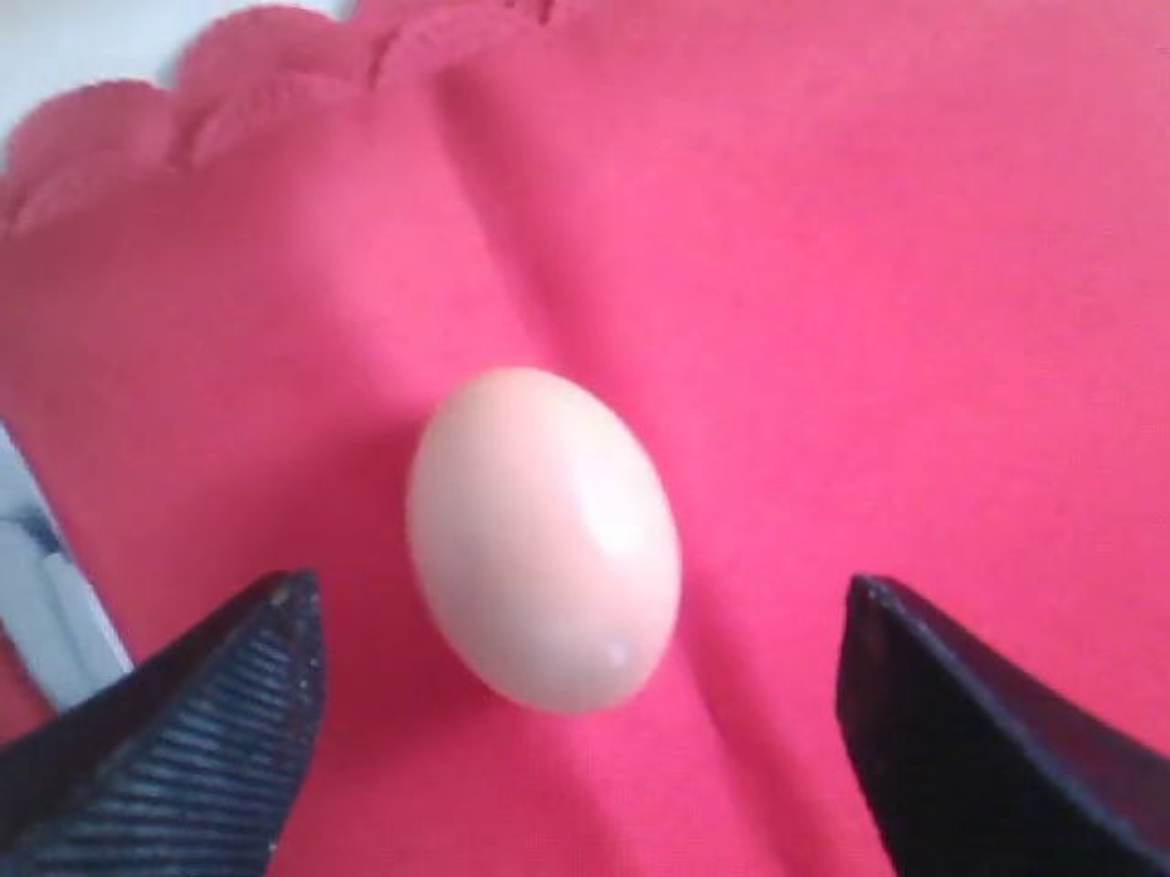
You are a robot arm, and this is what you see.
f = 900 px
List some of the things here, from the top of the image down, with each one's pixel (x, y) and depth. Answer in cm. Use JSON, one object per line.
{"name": "red cloth", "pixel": [872, 285], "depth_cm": 18.2}
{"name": "white egg", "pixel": [545, 547], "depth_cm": 13.2}
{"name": "gray plastic object", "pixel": [57, 623], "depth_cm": 15.5}

